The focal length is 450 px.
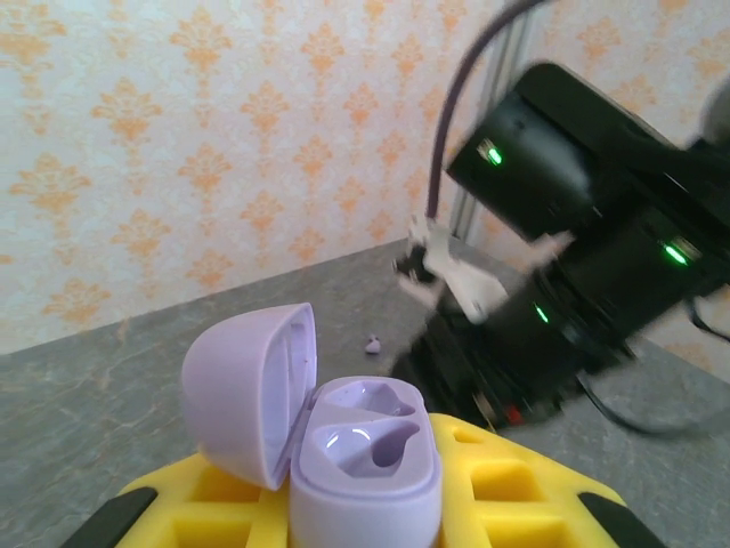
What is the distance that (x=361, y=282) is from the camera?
2.071 feet

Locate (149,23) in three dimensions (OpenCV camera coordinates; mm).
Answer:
(-182, -218, 385)

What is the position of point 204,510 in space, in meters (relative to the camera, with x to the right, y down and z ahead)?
(-0.021, 0.032, 0.060)

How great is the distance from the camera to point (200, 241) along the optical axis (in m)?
0.516

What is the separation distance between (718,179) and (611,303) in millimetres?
62

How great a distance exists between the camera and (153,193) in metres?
0.455

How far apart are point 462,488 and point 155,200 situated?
469 millimetres

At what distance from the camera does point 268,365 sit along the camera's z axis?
0.061 meters

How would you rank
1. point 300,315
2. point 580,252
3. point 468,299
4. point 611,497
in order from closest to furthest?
1. point 611,497
2. point 300,315
3. point 580,252
4. point 468,299

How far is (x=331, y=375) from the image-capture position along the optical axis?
1.529ft

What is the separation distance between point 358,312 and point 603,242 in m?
0.391

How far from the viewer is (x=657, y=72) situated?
0.575m

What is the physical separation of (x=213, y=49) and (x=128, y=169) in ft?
0.466

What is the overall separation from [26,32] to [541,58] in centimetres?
64.4

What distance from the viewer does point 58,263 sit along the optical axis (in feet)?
1.393

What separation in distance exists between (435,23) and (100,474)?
63.0 centimetres

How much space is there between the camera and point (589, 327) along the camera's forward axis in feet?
0.679

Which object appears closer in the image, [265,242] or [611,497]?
[611,497]

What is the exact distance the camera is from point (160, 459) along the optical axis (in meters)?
0.356

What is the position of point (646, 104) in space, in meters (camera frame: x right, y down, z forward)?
(0.383, -0.228, 0.594)

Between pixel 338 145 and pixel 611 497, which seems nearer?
pixel 611 497

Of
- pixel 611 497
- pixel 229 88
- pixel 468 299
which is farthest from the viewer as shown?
pixel 229 88

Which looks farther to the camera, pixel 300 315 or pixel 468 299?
pixel 468 299
